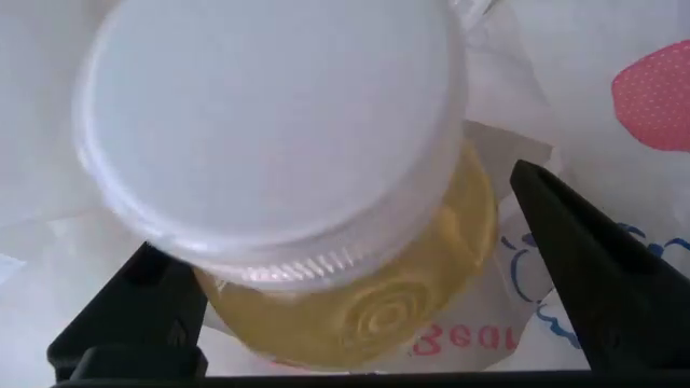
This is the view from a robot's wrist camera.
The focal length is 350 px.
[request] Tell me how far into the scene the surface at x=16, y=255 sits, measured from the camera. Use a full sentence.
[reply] The range from the camera to the surface at x=16, y=255 is 17.1 centimetres.
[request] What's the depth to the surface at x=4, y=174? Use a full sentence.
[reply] Measured from the camera, the surface at x=4, y=174 is 16.7 centimetres away.
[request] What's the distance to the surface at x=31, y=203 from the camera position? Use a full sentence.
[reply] The distance from the camera to the surface at x=31, y=203 is 17.0 centimetres.
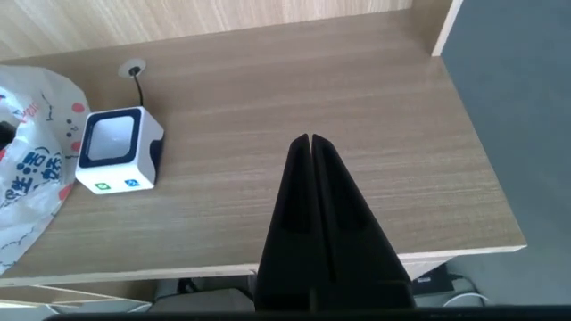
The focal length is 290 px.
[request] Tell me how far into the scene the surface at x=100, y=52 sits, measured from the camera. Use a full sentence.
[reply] The range from the camera to the surface at x=100, y=52 is 62.8 centimetres.
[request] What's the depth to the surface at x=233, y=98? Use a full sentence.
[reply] Measured from the camera, the surface at x=233, y=98 is 51.6 centimetres away.
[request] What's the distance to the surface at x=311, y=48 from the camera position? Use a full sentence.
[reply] The distance from the camera to the surface at x=311, y=48 is 56.0 centimetres.
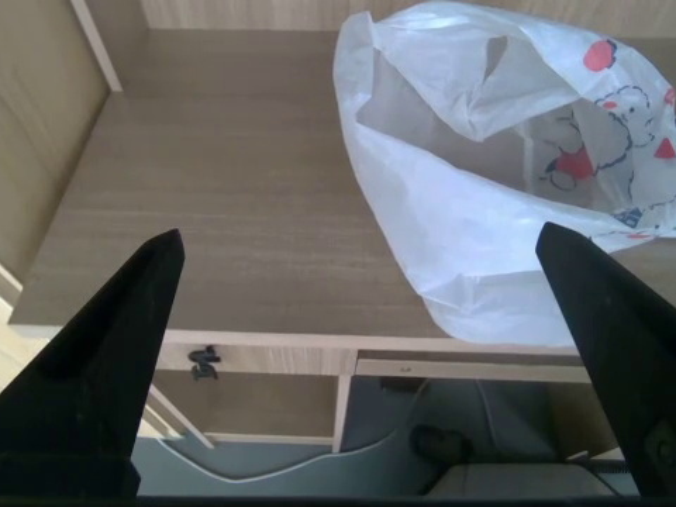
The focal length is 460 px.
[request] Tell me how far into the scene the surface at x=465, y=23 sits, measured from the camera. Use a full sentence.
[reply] The range from the camera to the surface at x=465, y=23 is 43.3 centimetres.
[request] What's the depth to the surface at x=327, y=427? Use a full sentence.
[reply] Measured from the camera, the surface at x=327, y=427 is 93.1 centimetres away.
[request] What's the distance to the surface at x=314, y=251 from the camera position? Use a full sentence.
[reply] The distance from the camera to the surface at x=314, y=251 is 45.7 centimetres.
